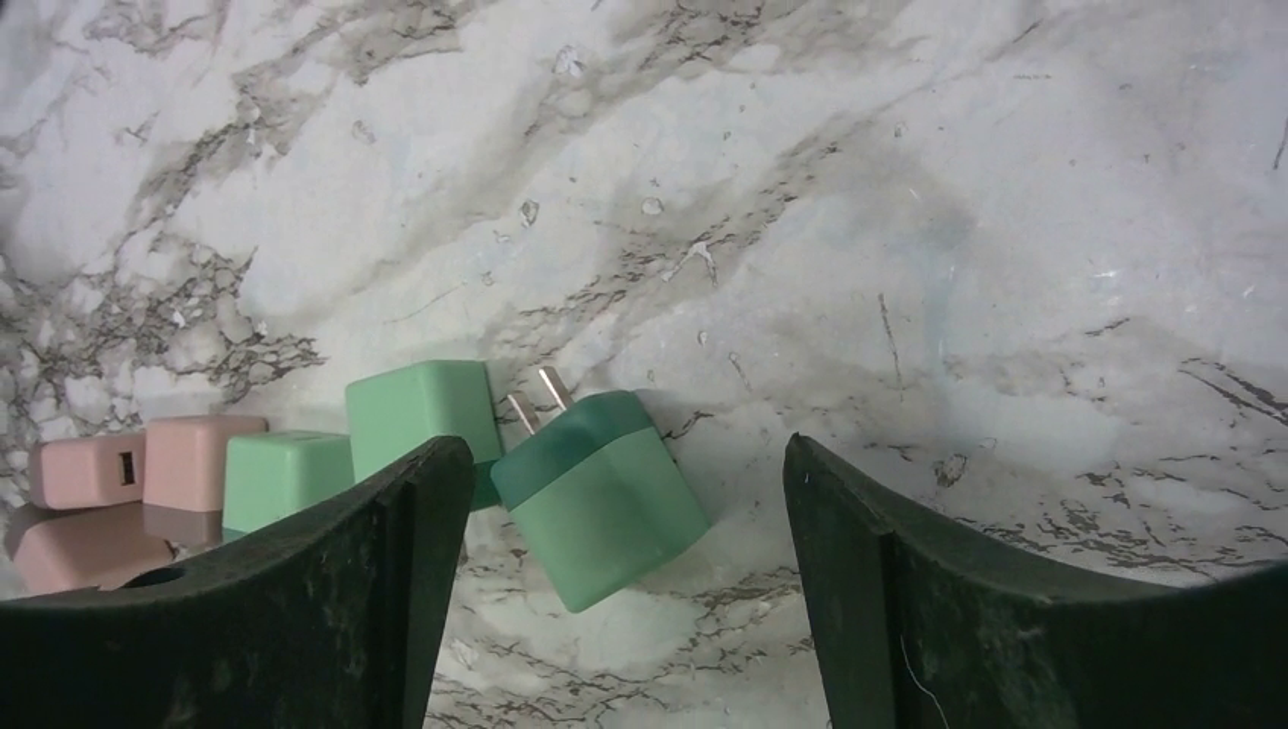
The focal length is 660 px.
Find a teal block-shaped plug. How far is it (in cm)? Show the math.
Location: (418, 403)
Edge pixels: (351, 447), (495, 429)
Apparent size = √((495 − 351)² + (447 − 429)²) = 145 px
Actual size ≈ 4.5 cm
Depth = focal length × actual size / apparent size = 660 × 4.5 / 145 = 20.5 cm
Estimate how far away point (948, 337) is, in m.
0.153
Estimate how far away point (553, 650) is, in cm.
20.3
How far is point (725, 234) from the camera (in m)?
0.176
